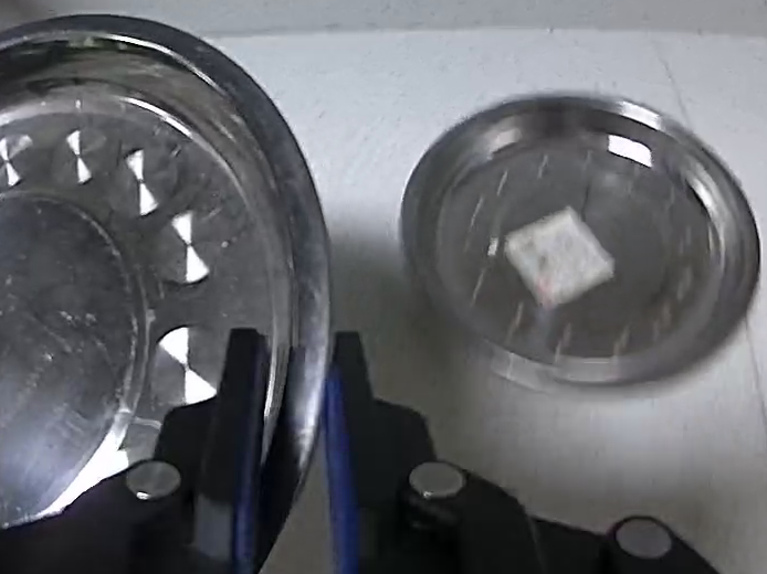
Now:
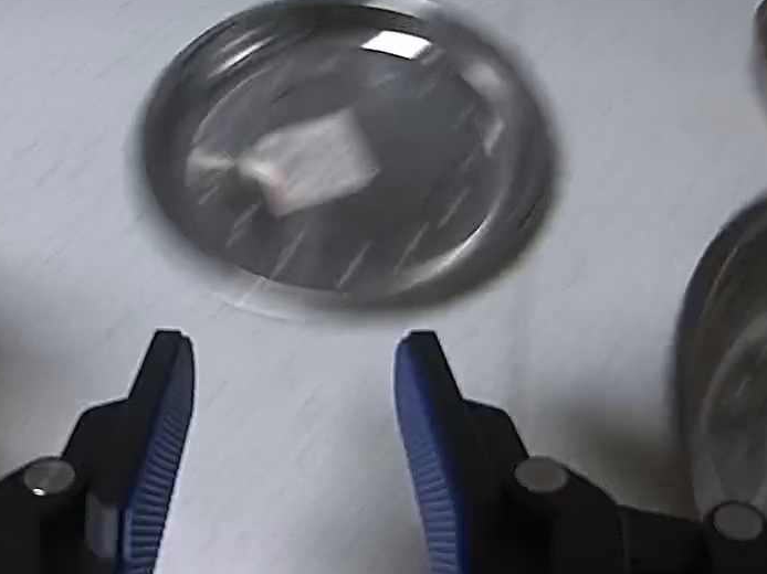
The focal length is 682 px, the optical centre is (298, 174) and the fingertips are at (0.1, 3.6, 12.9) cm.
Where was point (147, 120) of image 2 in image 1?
[412, 229]
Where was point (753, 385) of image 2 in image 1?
out of view
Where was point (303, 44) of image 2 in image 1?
[525, 150]
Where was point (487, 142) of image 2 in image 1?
[695, 225]
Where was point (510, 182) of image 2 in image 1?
[723, 258]
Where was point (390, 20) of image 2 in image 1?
[602, 123]
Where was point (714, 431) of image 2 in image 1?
out of view
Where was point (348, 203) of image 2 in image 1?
[601, 291]
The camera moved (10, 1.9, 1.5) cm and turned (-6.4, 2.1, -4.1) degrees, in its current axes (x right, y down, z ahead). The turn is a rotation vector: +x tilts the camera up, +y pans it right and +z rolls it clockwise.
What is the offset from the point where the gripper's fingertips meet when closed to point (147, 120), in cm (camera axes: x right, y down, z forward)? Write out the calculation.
In image 1: (412, 229)
Lens distortion: small
Without the rotation = (412, 229) rotated by (6.4, -2.1, 4.1) degrees = (385, 160)
Shift in x = 385 − 147 = 238 px
Pixels from centre = 385 − 298 = 87 px
Depth = (focal length × move right − pixels from centre × move ahead) / shift = (682 × 10 − 87 × 1.5) / 238 = (6820 − 130.5) / 238 = 6689.5 / 238 = 28.1 cm
Right of the camera = (x − centre x) × depth / focal length = (147 − 298) × 28.1 / 682 = -6.2 cm
Down from the camera = (y − centre y) × depth / focal length = (120 − 174) × 28.1 / 682 = -2.2 cm
Offset = (right, down, depth) − fingertips = (-6.2, -2.2, 28.1) − (0.1, 3.6, 12.9) = (-6.3, -5.8, 15.2) cm
Between the fingers? no
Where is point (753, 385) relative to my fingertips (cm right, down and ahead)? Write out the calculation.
In image 1: out of view, so can't triangulate
Depth by eye ≈ 19.6 cm
Right of the camera ≈ 16.3 cm
Down from the camera ≈ 7.6 cm
Offset = (right, down, depth) − fingertips = (16.3, 7.6, 19.6) − (0.1, 3.6, 12.9) = (16.2, 4.0, 6.7) cm
Between the fingers? no
